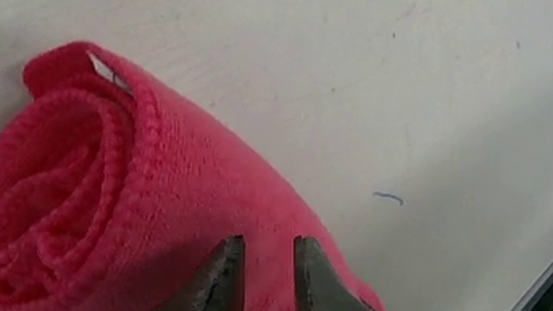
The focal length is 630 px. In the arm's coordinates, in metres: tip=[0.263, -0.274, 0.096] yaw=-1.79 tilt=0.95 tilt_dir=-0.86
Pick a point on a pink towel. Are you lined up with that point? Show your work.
Pink towel: at (103, 195)
Spot straight below the gripper: (263, 241)
Error right in the image: about -0.037 m
Error up in the image: about 0.016 m
Image right, in the arm's axes = (cos(yaw), sin(yaw)) = (cos(-1.79), sin(-1.79)) = (-0.217, -0.976)
Image up, in the arm's axes = (-sin(yaw), cos(yaw)) = (0.976, -0.217)
Move = error right * image right + error up * image up = -0.037 * (-0.217, -0.976) + 0.016 * (0.976, -0.217) = (0.024, 0.033) m
Goal = tip + move = (0.263, -0.274) + (0.024, 0.033) = (0.287, -0.241) m
Distance to move = sqrt(0.024^2 + 0.033^2) = 0.041 m
Lined up (within 0.02 m)? 0.041 >= 0.02, so no
